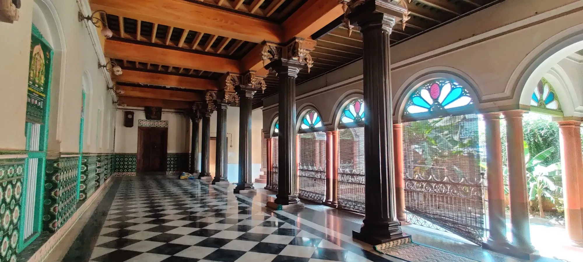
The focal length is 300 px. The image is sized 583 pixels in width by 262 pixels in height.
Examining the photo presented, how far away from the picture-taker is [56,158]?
3.17 m

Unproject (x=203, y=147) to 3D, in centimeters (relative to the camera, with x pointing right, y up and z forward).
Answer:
(-361, -67, 1220)

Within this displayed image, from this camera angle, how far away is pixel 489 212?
479 centimetres

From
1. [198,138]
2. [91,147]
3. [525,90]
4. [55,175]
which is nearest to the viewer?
[55,175]

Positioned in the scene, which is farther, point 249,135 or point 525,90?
point 249,135

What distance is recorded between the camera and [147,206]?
19.0 ft

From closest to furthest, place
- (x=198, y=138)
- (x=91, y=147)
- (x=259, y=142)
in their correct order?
1. (x=91, y=147)
2. (x=198, y=138)
3. (x=259, y=142)

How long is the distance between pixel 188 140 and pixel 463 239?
12.6 m

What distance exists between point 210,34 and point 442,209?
5772 mm

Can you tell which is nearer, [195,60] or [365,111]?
[365,111]

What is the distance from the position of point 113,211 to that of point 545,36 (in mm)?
7420

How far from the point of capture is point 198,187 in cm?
892

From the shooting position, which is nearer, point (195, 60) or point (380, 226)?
point (380, 226)

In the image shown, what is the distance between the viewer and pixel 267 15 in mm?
5773

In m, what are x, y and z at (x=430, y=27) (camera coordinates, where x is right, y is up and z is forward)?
(2.74, 2.05, 5.85)

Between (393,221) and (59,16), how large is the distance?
4276 mm

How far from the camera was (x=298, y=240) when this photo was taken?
142 inches

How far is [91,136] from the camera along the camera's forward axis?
576 cm

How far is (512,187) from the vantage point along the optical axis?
4.62m

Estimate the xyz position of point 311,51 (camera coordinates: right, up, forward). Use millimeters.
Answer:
(502, 1959, 7336)

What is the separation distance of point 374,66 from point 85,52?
14.3 ft

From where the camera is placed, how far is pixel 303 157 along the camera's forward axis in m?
9.98

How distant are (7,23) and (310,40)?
4.90 m
